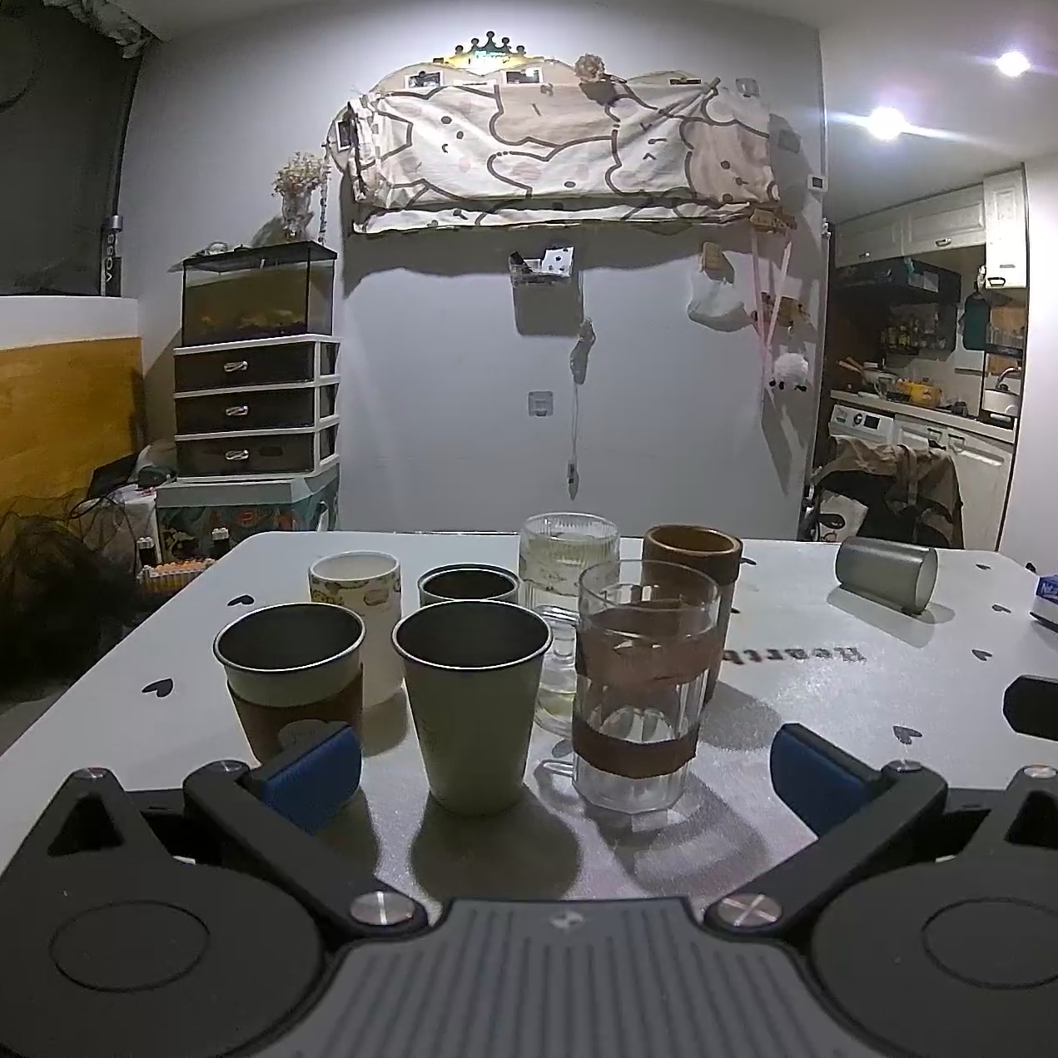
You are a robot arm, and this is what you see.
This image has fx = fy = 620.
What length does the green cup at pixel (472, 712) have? 119 millimeters
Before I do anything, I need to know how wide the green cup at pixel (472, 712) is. 66 millimeters
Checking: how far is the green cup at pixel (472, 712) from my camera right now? 298 millimeters
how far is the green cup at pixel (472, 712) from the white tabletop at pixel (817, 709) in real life 285 millimeters
